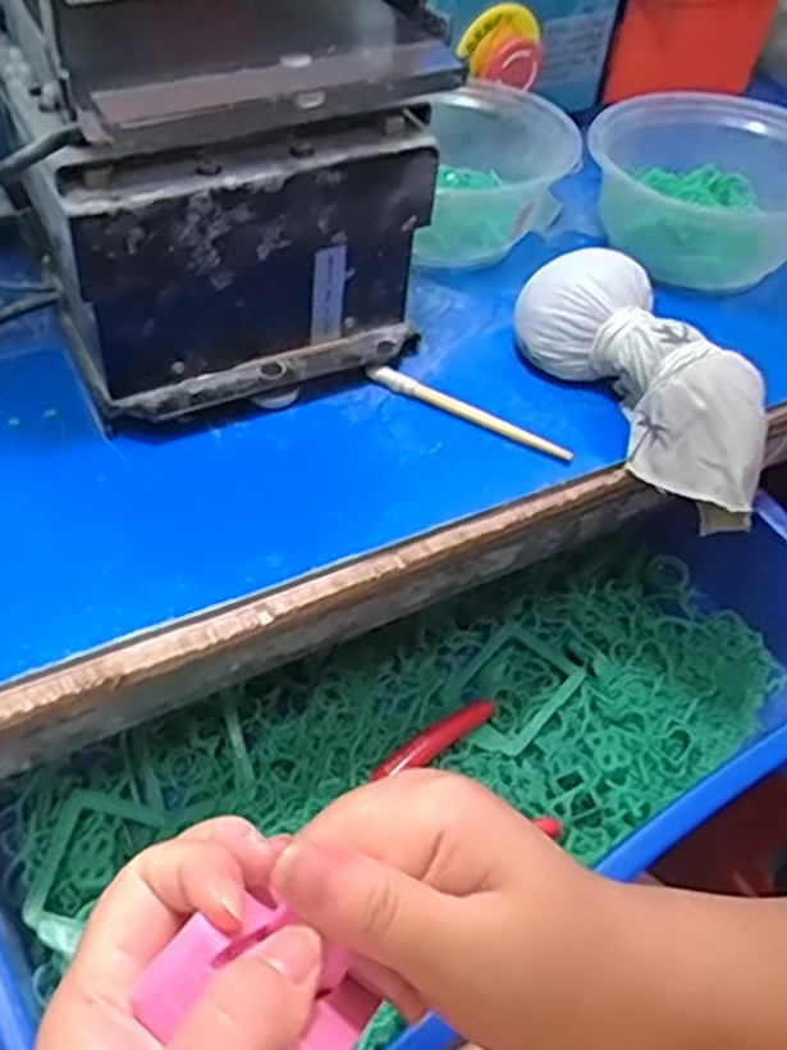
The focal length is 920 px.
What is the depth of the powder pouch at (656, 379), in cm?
41.4
